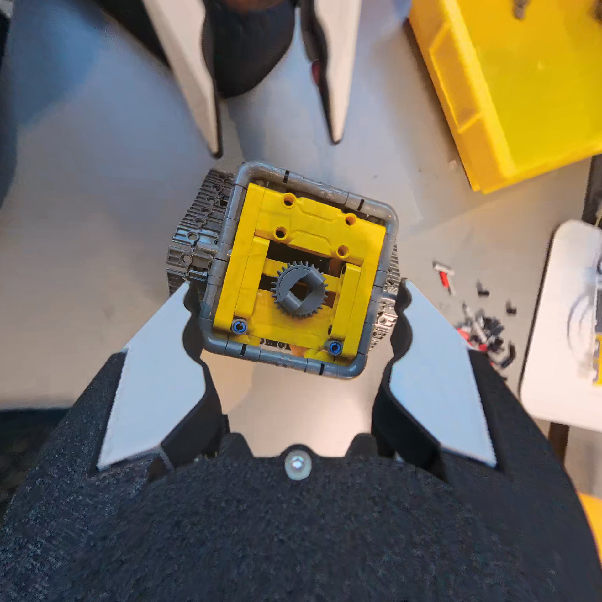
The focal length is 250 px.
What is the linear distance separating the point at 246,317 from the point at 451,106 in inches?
10.81

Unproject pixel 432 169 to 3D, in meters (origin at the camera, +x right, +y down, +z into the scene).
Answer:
(0.137, -0.137, 0.263)

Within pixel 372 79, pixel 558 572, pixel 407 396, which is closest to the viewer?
pixel 558 572

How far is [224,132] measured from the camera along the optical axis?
22.7cm

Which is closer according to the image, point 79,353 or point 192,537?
point 192,537

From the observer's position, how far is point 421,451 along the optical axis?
6.3 cm

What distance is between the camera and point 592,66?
0.292 meters

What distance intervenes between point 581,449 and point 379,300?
1.268 feet

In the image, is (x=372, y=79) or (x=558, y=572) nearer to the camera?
(x=558, y=572)

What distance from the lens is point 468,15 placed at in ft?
0.866

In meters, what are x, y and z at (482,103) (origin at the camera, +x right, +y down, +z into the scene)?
(0.153, -0.167, 0.213)

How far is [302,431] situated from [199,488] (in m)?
0.216

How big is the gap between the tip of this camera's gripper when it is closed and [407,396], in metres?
0.097

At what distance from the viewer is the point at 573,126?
0.290 metres

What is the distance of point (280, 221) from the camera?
122 millimetres

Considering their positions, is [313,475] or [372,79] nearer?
[313,475]

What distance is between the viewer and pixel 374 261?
13.1 cm

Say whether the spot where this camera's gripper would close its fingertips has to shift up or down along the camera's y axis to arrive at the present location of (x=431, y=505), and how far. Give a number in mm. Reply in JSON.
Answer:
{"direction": "down", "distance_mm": 52}

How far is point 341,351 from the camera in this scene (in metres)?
0.126

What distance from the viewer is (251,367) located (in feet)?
0.768

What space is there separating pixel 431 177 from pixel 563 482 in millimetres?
280

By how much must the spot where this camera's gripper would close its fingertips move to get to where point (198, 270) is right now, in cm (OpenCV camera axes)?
(-6.2, -0.4, 0.0)

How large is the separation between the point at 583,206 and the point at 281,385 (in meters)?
0.409

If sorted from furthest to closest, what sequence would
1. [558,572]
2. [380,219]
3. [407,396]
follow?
1. [380,219]
2. [407,396]
3. [558,572]

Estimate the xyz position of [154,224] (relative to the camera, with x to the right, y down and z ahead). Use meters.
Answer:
(-0.126, -0.065, 0.217)

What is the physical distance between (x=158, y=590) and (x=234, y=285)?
97 mm

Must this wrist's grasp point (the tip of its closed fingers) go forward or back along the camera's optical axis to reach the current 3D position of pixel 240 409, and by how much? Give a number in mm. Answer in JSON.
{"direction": "forward", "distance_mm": 80}
